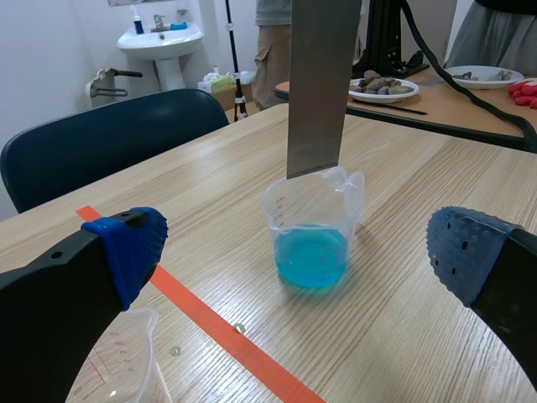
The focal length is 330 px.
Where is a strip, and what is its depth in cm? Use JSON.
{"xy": [277, 378], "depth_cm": 25.7}
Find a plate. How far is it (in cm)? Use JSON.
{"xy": [373, 98], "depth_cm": 73.6}
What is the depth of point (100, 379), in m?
0.27
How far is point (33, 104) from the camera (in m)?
1.85
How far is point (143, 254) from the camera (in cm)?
9.6
